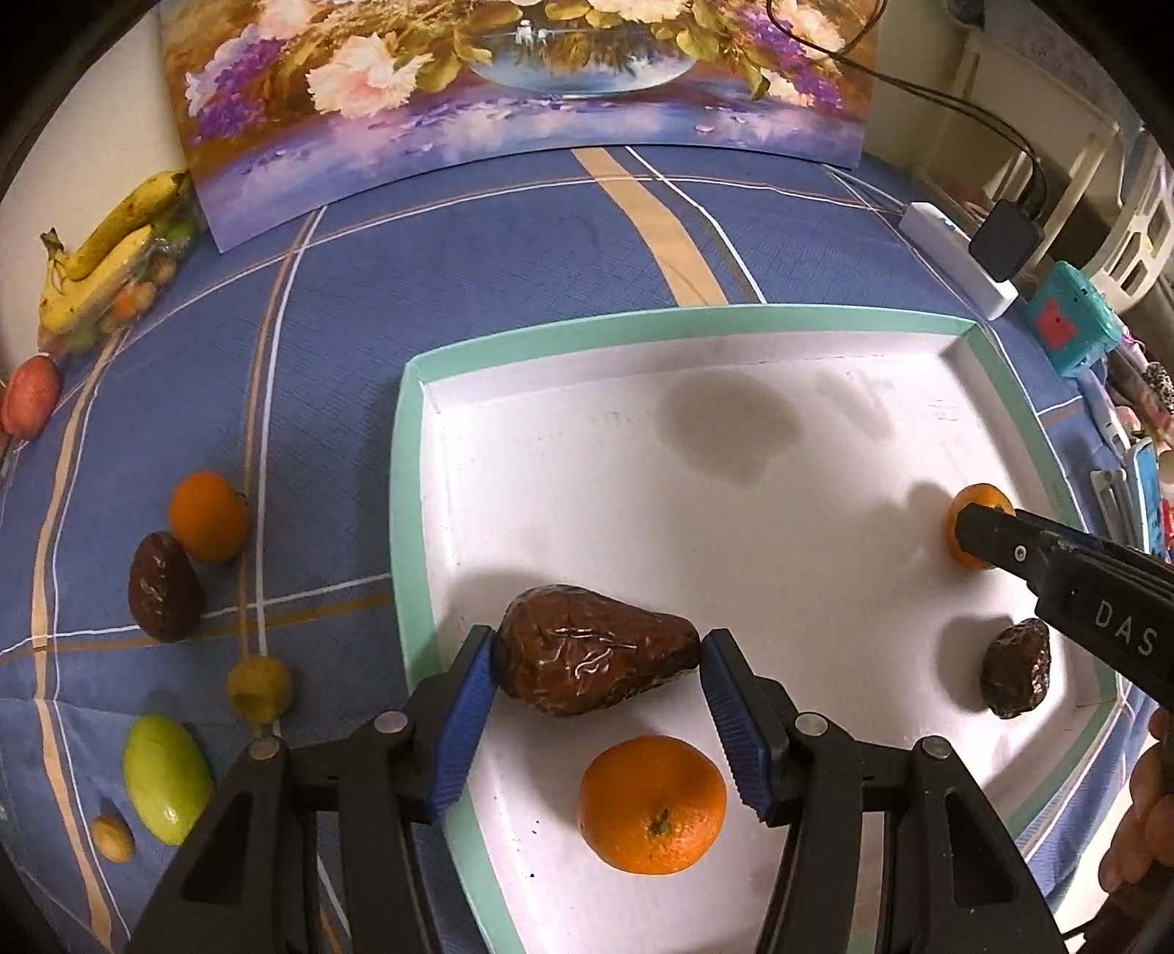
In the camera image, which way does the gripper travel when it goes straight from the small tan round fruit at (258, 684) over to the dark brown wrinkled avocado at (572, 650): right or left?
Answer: right
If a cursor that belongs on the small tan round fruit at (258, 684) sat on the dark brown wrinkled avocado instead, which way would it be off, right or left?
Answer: right
